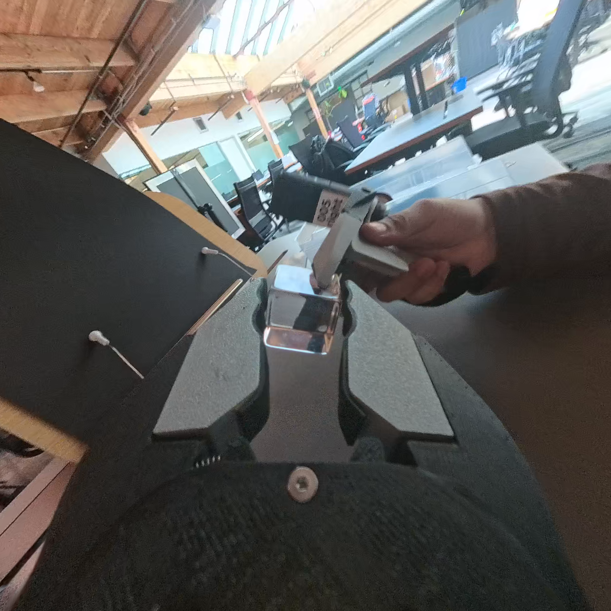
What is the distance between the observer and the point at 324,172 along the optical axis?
2004 mm

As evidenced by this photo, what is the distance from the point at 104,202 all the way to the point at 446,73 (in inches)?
241.46

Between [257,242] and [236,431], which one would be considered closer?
[236,431]

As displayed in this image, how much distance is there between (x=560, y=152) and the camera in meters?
2.05

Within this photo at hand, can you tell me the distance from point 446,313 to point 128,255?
1.287 feet

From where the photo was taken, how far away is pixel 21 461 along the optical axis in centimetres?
225.0

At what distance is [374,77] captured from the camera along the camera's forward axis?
2.12 metres

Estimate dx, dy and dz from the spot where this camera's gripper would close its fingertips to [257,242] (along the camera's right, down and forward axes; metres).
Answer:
(-0.554, -0.721, 2.834)

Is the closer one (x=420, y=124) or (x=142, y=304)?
(x=142, y=304)

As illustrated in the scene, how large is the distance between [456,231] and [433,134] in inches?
60.96

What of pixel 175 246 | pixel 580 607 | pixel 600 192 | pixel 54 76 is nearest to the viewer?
pixel 580 607

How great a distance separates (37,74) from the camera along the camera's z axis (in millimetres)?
3622

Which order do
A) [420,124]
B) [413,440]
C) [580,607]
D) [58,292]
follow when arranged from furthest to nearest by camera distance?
1. [420,124]
2. [58,292]
3. [413,440]
4. [580,607]

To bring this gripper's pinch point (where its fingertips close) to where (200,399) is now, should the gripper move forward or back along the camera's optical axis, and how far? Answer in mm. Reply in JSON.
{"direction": "back", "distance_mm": 82}

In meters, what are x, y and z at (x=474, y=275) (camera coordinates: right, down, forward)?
(0.159, -0.028, 0.241)

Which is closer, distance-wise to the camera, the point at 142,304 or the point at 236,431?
the point at 236,431

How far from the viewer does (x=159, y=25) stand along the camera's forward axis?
3652 millimetres

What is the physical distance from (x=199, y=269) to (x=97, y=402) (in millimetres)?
196

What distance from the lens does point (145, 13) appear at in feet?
11.53

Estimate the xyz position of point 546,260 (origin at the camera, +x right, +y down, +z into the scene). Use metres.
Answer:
(0.212, -0.040, 0.225)

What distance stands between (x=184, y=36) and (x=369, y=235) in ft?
17.26

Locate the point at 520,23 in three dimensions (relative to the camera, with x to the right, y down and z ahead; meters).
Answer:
(3.359, -4.414, 4.006)

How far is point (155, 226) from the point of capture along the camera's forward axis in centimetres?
37.4

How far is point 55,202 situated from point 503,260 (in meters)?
0.52

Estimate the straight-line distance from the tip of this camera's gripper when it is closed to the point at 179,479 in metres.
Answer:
0.12

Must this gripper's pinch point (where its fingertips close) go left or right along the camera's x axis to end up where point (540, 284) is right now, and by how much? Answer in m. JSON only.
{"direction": "right", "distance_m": 0.234}

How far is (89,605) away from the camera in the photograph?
37 mm
